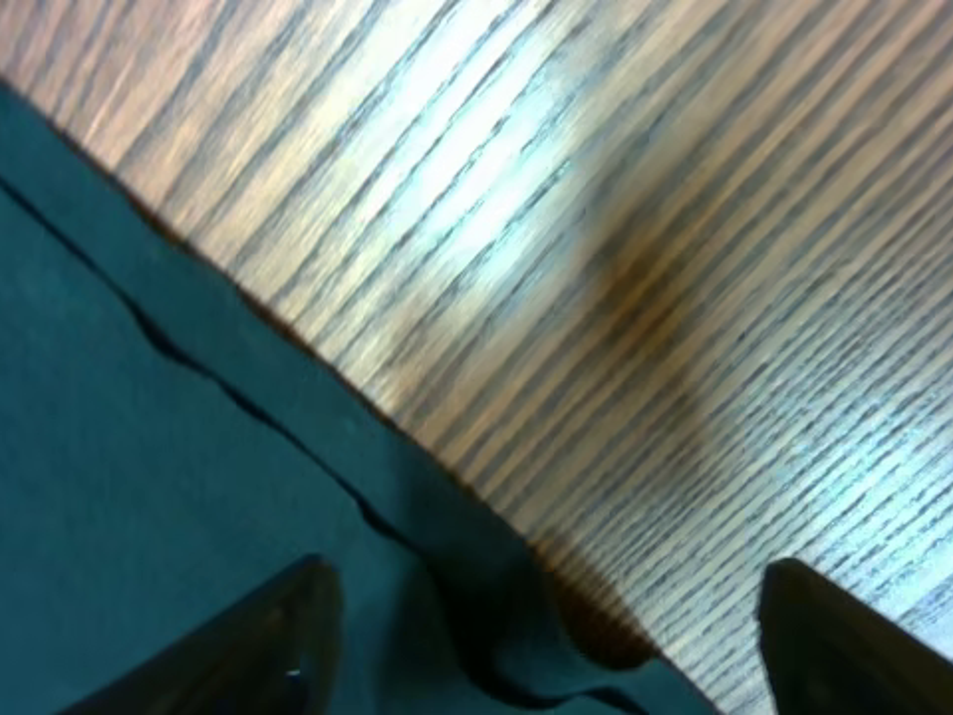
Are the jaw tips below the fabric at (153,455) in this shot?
yes
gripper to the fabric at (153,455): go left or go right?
left
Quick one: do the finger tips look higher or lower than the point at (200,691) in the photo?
higher
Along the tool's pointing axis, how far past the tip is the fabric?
37 millimeters
